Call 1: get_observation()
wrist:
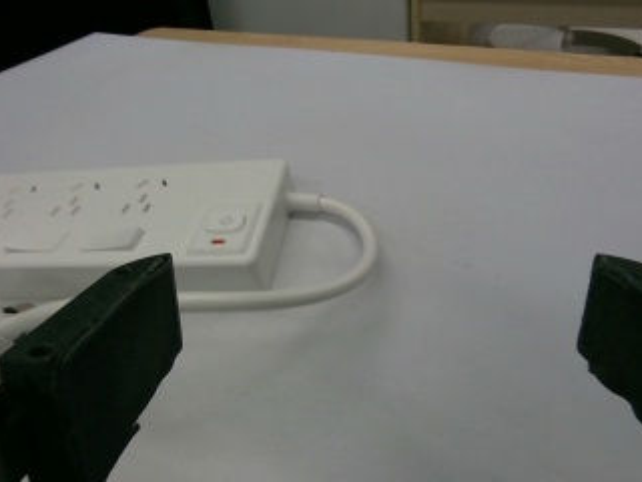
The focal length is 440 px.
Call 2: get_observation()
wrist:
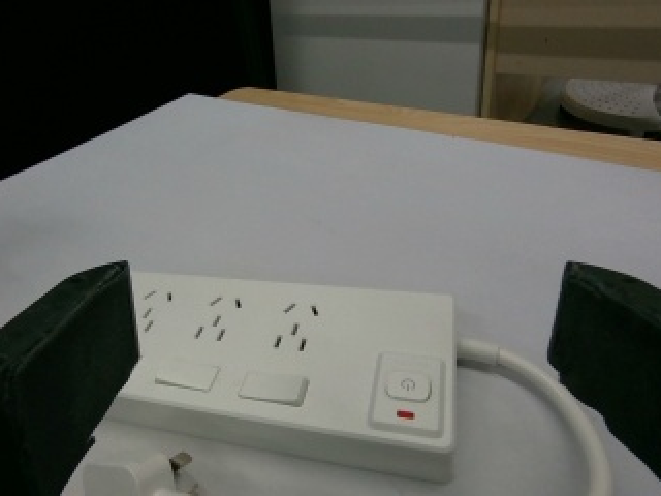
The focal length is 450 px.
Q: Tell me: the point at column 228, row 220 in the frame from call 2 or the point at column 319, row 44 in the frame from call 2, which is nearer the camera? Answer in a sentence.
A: Looking at the point at column 228, row 220 in the frame from call 2 and the point at column 319, row 44 in the frame from call 2, what sits nearer the lens is the point at column 228, row 220 in the frame from call 2.
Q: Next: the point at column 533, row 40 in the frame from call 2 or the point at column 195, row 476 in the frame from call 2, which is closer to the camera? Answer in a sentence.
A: Looking at the point at column 533, row 40 in the frame from call 2 and the point at column 195, row 476 in the frame from call 2, the camera sits closer to the point at column 195, row 476 in the frame from call 2.
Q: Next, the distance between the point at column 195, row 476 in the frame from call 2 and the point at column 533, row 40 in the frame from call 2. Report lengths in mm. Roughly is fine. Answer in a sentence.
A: The segment joining the point at column 195, row 476 in the frame from call 2 and the point at column 533, row 40 in the frame from call 2 has a length of 1469 millimeters.
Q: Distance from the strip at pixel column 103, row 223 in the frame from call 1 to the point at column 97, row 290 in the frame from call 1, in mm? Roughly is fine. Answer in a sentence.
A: The 3D distance between the point at column 97, row 290 in the frame from call 1 and the strip at pixel column 103, row 223 in the frame from call 1 comes to 173 millimeters.
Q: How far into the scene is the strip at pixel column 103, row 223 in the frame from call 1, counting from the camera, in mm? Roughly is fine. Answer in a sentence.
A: In camera coordinates, the strip at pixel column 103, row 223 in the frame from call 1 has a depth of 233 millimeters.
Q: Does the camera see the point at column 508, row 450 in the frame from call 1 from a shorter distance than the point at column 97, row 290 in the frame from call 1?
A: No.
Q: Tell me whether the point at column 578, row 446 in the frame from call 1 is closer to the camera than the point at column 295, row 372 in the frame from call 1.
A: Yes.
